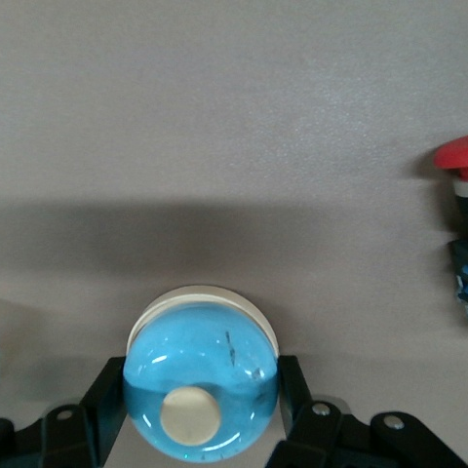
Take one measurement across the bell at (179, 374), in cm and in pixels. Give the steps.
Actual size ≈ 5.4 cm
Edges: (123, 374), (277, 374)
Size in pixels = 277 - 123 = 154 px
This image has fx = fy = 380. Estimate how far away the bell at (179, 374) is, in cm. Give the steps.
Depth = focal length · actual size / size in pixels = 380 · 5.4 / 154 = 13.3 cm
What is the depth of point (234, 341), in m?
0.127
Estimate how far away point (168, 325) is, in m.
0.131
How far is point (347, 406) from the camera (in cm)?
16.1
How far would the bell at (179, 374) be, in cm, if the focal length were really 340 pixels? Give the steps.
Depth = focal length · actual size / size in pixels = 340 · 5.4 / 154 = 11.9 cm
